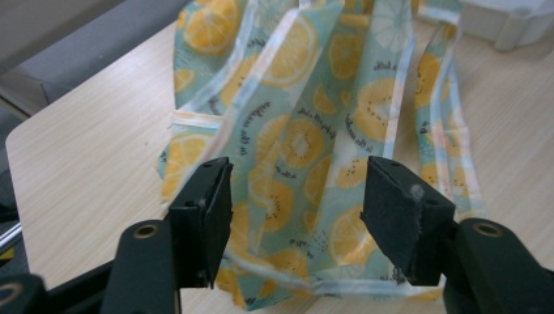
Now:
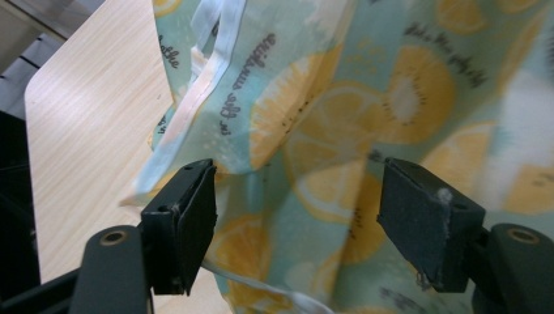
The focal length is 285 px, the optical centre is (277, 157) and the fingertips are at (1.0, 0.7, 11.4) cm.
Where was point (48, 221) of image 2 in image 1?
[40, 238]
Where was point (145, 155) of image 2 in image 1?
[139, 180]
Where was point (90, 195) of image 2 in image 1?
[83, 214]
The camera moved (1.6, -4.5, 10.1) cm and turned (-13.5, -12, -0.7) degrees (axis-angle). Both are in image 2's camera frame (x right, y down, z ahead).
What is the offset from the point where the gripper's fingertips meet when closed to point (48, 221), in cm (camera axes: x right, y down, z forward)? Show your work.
Match in image 1: (40, 238)
Lens distortion: small
Without the rotation = (40, 238) rotated by (13.5, 12, 0.7) degrees = (132, 161)
Shift in x = 132 - 48 = 84 px
Pixels from centre = 132 - 277 = -145 px
Depth = (focal length · move right - pixels from centre · move ahead) / shift = (285 · 1.6 - (-145) · 10.1) / 84 = (456 - (-1464.5)) / 84 = 1920.5 / 84 = 22.9 cm
Right of the camera ≈ -18.6 cm
Down from the camera ≈ 5.2 cm
Offset = (right, down, depth) - fingertips = (-18.6, 5.2, 22.9) - (1.0, 0.7, 11.4) = (-19.6, 4.5, 11.5) cm
Is that point where the fingertips would close? no
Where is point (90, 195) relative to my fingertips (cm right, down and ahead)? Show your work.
Match in image 1: (83, 214)
Lens distortion: small
Without the rotation = (83, 214) rotated by (13.5, 12, 0.7) degrees = (163, 142)
Shift in x = 163 - 90 = 73 px
Pixels from centre = 163 - 277 = -114 px
Depth = (focal length · move right - pixels from centre · move ahead) / shift = (285 · 1.6 - (-114) · 10.1) / 73 = (456 - (-1151.4)) / 73 = 1607.4 / 73 = 22.0 cm
Right of the camera = (x - centre x) · depth / focal length = (90 - 277) · 22.0 / 285 = -14.4 cm
Down from the camera = (y - centre y) · depth / focal length = (195 - 157) · 22.0 / 285 = 2.9 cm
Offset = (right, down, depth) - fingertips = (-14.4, 2.9, 22.0) - (1.0, 0.7, 11.4) = (-15.4, 2.2, 10.6) cm
Is that point where the fingertips would close? no
